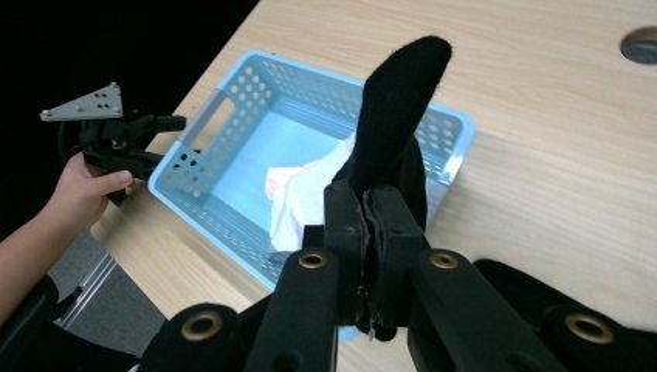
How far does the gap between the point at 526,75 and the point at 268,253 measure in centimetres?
34.5

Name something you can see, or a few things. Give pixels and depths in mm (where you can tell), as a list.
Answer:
- black sock (399, 109)
- blue basket (234, 117): 436 mm

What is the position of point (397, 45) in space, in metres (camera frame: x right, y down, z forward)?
(0.093, -0.186, 0.448)

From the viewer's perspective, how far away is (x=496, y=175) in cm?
33.7

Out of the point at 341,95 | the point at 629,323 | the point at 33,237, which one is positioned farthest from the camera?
the point at 33,237

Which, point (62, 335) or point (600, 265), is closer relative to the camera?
point (600, 265)

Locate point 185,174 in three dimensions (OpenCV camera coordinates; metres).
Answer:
(-0.175, -0.014, 0.412)

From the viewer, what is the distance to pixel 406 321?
8.0cm

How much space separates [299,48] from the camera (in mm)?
513

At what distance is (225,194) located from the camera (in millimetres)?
446

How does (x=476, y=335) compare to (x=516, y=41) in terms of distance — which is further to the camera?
(x=516, y=41)

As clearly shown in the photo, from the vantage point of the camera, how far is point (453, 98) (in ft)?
1.27

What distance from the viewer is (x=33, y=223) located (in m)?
0.41

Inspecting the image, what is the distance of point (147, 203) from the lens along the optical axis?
0.49 meters

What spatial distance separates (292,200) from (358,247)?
0.982 ft

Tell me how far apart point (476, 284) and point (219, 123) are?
502 millimetres

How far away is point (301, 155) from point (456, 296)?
0.38m

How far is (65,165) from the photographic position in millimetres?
423
